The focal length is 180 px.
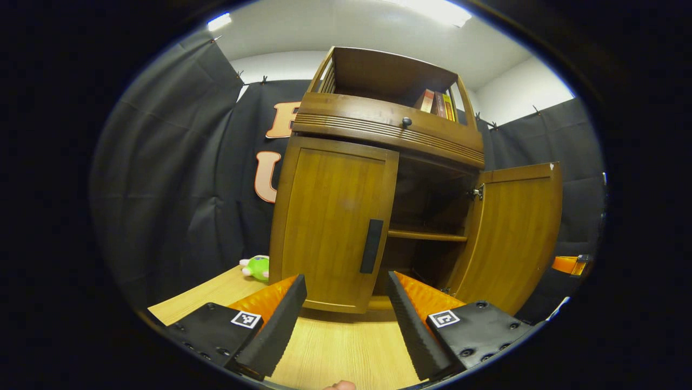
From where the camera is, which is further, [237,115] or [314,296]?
[237,115]

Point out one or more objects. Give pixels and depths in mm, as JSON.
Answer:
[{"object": "handle", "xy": [372, 246], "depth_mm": 373}]

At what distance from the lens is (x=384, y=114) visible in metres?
0.40

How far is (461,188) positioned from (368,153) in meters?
0.36

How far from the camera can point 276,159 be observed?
899mm

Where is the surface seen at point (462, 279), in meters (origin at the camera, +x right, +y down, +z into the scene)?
(0.342, 0.273, 0.367)

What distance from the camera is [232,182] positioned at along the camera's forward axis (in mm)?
879

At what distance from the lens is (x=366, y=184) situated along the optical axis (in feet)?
1.34

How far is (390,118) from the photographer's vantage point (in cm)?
40.2

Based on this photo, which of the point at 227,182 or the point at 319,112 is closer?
the point at 319,112

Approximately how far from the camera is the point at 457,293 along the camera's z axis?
1.200 feet

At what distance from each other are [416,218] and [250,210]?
0.93 m

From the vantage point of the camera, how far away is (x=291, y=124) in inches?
35.31

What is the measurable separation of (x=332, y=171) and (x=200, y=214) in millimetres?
819

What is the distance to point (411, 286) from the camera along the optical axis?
0.11m

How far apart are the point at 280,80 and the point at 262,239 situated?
129.1 centimetres

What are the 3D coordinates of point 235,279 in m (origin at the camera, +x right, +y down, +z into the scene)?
(-0.456, 0.385, 0.537)

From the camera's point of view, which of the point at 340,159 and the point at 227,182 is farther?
the point at 227,182
